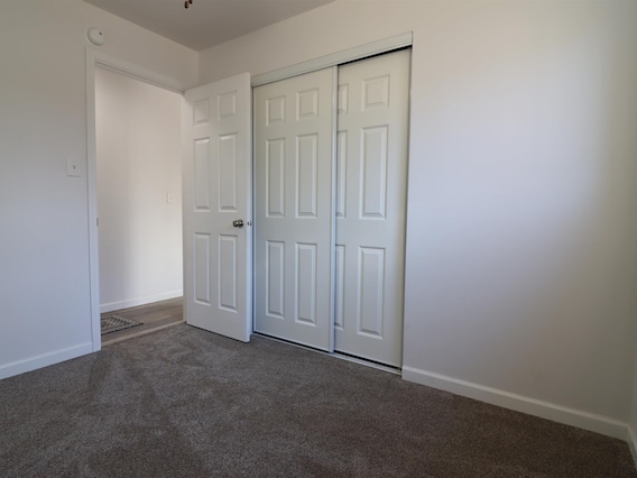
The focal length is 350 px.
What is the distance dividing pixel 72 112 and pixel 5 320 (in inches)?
53.9

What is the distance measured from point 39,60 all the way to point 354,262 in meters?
2.35

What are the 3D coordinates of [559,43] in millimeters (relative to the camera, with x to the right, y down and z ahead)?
(1114, -906, 1595)

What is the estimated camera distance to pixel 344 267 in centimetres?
239

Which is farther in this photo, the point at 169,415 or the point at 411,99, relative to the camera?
the point at 411,99

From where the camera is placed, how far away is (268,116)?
267cm

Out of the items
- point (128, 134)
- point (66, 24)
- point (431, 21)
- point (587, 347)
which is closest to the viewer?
point (587, 347)

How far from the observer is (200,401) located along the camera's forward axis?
1.82m

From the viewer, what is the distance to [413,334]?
2.07 m

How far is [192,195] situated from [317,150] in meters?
1.24

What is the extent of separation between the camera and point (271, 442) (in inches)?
58.7

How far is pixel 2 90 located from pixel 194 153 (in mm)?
1221

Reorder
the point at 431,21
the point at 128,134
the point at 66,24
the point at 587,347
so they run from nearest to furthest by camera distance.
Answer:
the point at 587,347
the point at 431,21
the point at 66,24
the point at 128,134

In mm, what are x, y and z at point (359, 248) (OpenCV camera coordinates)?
(275, 64, 2317)

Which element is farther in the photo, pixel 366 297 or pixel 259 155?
pixel 259 155

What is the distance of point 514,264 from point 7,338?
292cm

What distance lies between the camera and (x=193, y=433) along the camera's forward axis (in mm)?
1549

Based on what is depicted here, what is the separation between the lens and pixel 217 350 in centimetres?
251

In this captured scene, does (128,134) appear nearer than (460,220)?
No

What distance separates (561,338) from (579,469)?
54 centimetres

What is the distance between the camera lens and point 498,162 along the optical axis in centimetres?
175

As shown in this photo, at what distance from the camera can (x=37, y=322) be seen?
223 centimetres

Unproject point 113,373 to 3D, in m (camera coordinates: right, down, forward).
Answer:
(-1.27, 0.83, 2.16)
